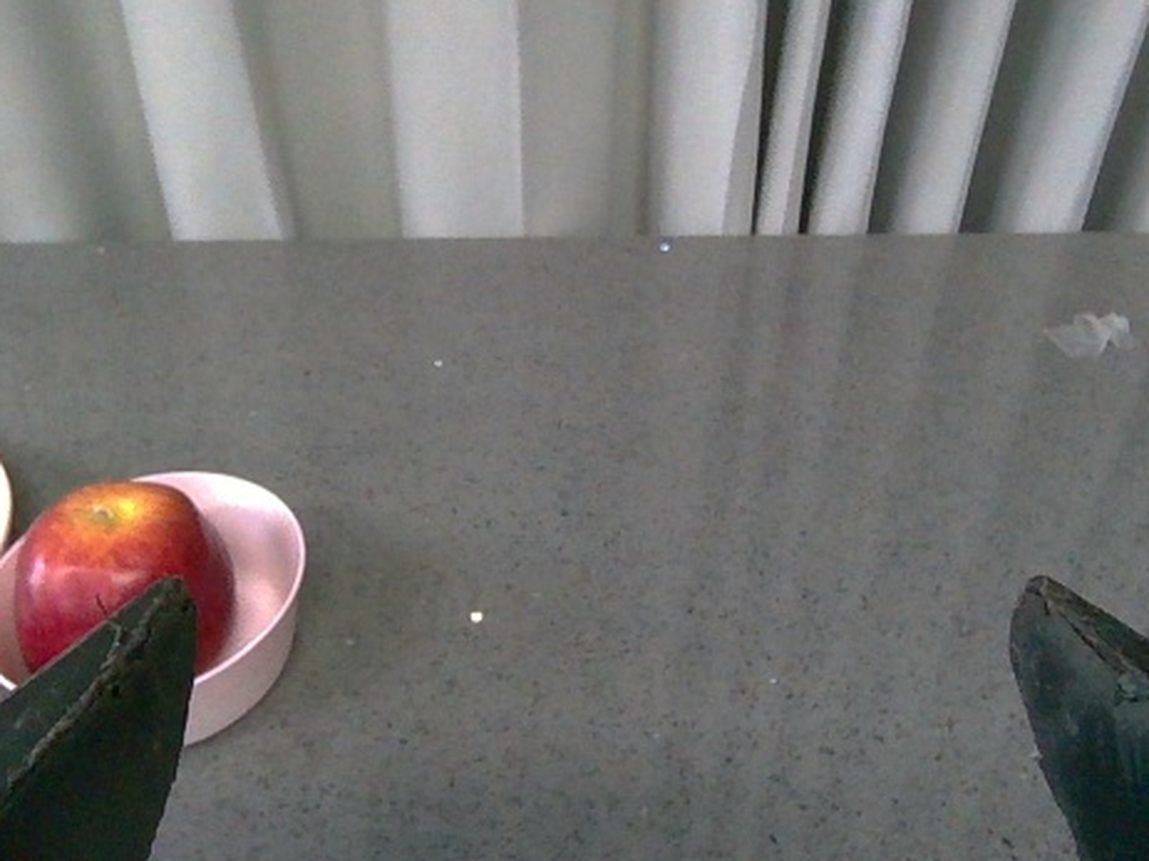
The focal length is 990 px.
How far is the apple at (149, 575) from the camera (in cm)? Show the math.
Physical size ≈ 7.3 cm
Edge pixels: (15, 577), (228, 574)
Size in pixels = sqrt((228 - 15)^2 + (577 - 574)^2) = 213 px
Distance from the camera = focal length * physical size / size in pixels = 990 * 7.3 / 213 = 33.9 cm
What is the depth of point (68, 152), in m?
0.725
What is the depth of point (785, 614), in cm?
41.2
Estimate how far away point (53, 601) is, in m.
0.340
